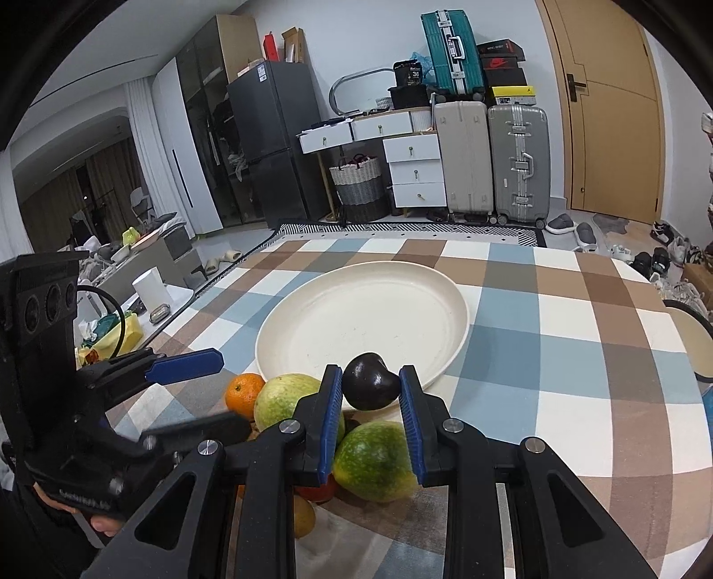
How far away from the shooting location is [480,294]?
27.9 centimetres

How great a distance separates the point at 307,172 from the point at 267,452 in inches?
85.13

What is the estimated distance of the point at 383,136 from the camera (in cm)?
144.5

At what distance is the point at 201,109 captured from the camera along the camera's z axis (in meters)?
1.75

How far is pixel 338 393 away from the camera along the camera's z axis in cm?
10.6

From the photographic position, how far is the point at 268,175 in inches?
76.53

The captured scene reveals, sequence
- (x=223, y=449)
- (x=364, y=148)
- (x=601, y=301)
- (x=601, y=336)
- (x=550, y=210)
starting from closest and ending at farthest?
(x=223, y=449)
(x=601, y=336)
(x=601, y=301)
(x=550, y=210)
(x=364, y=148)

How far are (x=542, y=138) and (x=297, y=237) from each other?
1.74 m

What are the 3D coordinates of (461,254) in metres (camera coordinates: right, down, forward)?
(0.125, -0.074, 0.353)

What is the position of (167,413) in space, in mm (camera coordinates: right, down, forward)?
(-217, 112, 219)

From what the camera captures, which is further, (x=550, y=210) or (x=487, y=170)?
(x=550, y=210)

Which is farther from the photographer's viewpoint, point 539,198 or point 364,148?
point 364,148

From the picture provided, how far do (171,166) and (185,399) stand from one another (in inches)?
140.33

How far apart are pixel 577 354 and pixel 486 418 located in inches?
4.17

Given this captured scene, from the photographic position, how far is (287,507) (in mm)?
52

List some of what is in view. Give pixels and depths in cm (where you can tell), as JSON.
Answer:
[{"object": "smaller dish", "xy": [689, 339]}, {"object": "checked tablecloth", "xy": [557, 356], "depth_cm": 19.0}, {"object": "dark purple plum", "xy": [370, 388], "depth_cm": 11.2}]

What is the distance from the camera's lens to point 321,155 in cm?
179.6

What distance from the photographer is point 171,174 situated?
242.7 cm
